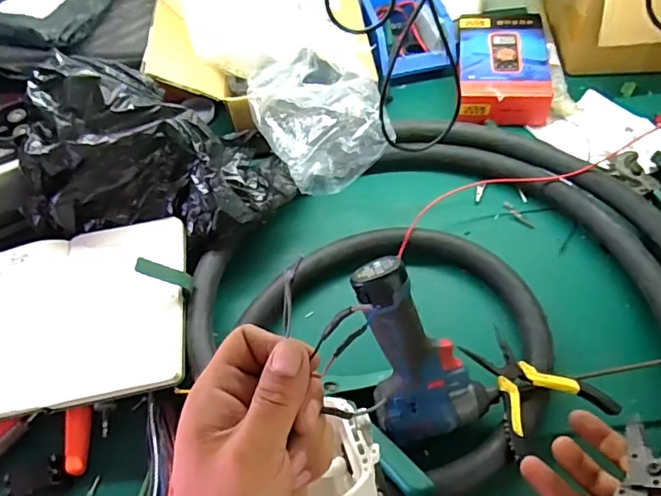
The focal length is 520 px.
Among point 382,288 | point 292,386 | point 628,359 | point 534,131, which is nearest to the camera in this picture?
point 292,386

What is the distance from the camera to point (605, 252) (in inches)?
25.72

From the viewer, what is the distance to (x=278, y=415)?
234 mm

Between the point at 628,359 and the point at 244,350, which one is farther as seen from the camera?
the point at 628,359

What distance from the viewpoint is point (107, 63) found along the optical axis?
647mm

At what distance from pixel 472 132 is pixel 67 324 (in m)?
0.567

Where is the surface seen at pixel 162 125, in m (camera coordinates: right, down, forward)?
(-0.195, -0.142, 0.606)

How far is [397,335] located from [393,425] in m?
0.094

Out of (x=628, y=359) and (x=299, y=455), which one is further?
(x=628, y=359)

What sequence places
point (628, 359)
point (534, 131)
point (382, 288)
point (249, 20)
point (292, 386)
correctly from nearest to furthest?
point (292, 386), point (382, 288), point (628, 359), point (249, 20), point (534, 131)

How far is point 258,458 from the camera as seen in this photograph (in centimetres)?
22.2

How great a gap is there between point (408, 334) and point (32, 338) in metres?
0.432

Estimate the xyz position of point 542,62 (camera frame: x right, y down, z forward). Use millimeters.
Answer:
(313, -274, 771)

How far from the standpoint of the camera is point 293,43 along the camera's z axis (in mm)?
672

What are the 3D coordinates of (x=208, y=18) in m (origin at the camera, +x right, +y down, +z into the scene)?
(-0.162, -0.305, 0.694)

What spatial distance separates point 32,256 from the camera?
640 millimetres

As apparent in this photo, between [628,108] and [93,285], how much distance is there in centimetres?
81.9

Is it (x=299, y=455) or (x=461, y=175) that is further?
(x=461, y=175)

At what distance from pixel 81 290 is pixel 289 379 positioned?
0.477 metres

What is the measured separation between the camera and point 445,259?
0.650 meters

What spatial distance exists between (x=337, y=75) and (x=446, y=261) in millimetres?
276

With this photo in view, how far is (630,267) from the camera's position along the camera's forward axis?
0.613 metres

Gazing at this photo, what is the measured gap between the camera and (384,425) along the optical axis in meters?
0.505
